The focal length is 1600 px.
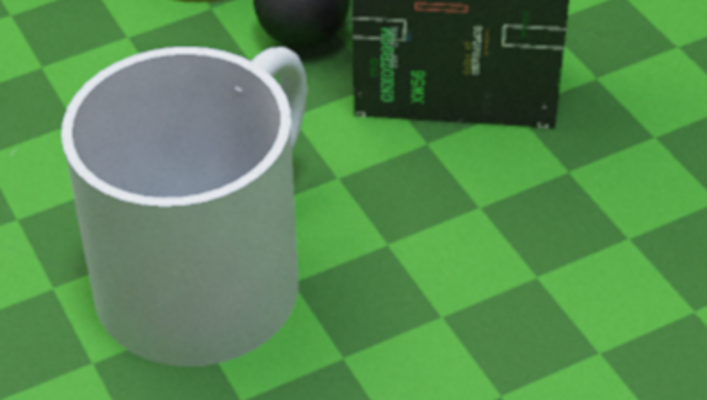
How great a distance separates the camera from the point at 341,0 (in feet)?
2.25

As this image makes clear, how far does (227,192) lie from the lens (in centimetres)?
52.8

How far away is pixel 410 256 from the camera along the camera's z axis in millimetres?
624

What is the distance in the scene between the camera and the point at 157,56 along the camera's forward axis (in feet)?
1.89

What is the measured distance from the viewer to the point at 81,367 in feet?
1.93

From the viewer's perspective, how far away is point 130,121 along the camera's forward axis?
592 millimetres

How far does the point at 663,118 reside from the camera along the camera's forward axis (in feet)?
2.22

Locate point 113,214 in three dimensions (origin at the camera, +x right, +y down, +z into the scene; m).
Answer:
(-0.081, 0.005, 0.535)

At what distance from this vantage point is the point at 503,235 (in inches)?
24.84

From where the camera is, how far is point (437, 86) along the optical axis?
661 millimetres
